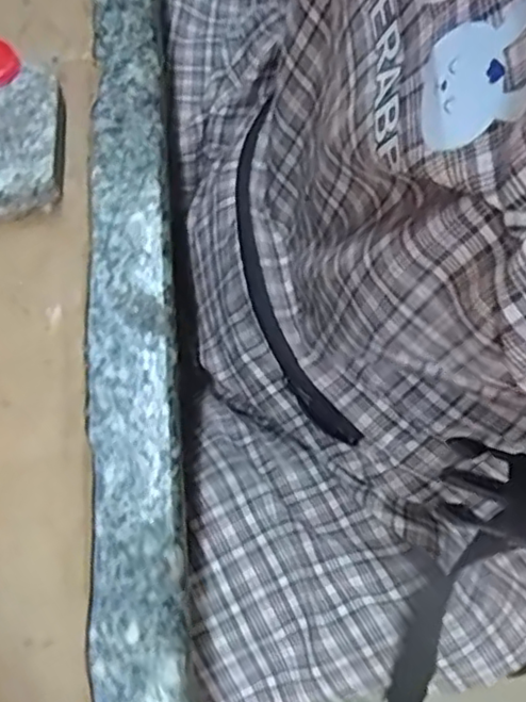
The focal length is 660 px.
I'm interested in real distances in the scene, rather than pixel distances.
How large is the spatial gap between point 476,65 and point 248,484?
9.26 inches

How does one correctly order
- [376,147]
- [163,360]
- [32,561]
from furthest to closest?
[163,360] → [32,561] → [376,147]

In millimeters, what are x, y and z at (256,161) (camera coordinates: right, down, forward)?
(-4, -105, 367)

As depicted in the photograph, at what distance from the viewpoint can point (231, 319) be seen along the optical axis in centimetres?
38.0

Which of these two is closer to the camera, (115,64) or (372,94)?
(372,94)

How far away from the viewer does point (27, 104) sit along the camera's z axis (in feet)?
0.954

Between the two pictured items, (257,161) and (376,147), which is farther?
(257,161)

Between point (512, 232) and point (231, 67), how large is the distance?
321mm

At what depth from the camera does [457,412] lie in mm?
293

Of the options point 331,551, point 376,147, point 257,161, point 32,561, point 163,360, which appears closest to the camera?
point 376,147

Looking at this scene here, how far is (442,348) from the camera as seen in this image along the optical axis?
0.749 ft

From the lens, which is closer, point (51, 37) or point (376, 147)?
point (376, 147)

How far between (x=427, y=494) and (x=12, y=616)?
7.83 inches

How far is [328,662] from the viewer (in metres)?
0.328

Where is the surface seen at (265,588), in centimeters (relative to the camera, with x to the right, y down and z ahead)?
(0.1, 12.1, 33.7)

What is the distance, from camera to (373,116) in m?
0.209

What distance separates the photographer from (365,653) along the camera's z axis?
1.069 feet

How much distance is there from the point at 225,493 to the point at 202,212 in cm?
17.5

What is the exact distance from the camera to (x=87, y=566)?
0.796ft

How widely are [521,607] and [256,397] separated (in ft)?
0.576

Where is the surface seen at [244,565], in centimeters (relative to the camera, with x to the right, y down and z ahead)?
(-1.0, 10.9, 33.6)

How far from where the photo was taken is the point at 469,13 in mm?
176
